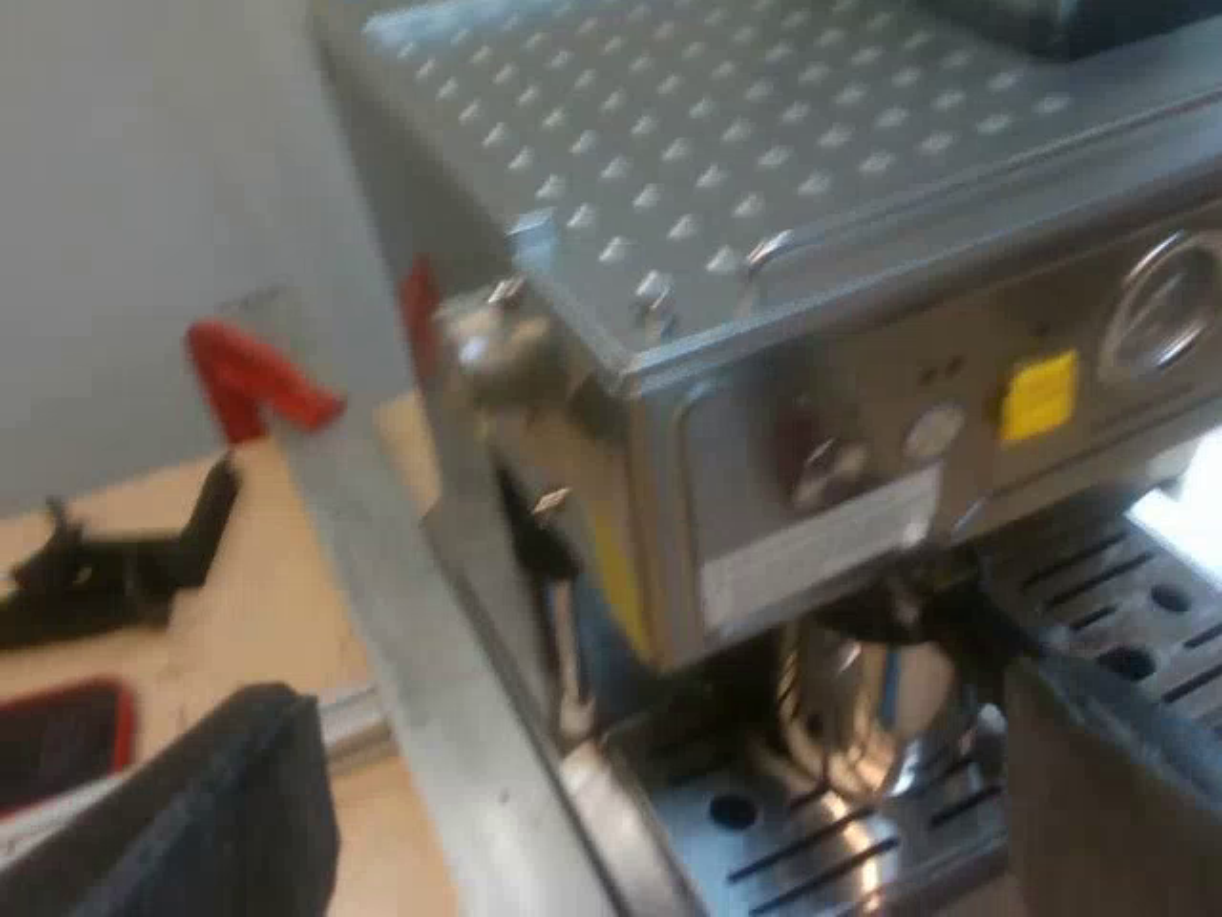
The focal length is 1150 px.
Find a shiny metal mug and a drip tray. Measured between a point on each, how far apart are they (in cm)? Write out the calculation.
Shiny metal mug: at (875, 715), depth ~ 42.9 cm
Drip tray: at (766, 845), depth ~ 44.1 cm
Difference across the image ~ 6.5 cm
Depth difference = 44.1 - 42.9 = 1.2 cm
Distance = sqrt(difference across the image**2 + depth difference**2) = sqrt(6.5**2 + 1.2**2) = 6.6 cm
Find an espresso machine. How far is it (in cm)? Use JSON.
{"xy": [812, 306], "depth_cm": 24.1}
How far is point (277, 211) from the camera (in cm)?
68.1
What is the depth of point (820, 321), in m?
0.243
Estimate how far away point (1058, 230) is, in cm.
26.1
